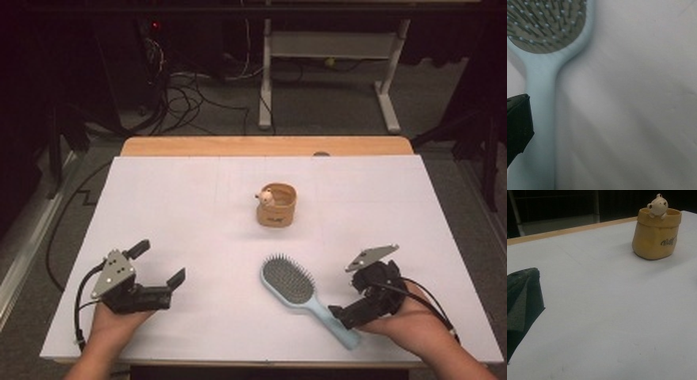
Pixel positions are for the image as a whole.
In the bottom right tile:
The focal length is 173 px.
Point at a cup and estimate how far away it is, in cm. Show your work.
Position in the image: (657, 233)
Endpoints: (637, 223), (677, 231)
Apparent size = sqrt((677 - 637)^2 + (231 - 223)^2) = 41 px
Physical size ≈ 9.7 cm
Distance = focal length * physical size / apparent size = 173 * 9.7 / 41 = 40.9 cm
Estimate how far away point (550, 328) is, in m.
0.245
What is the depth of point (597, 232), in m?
0.581
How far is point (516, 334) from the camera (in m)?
0.067
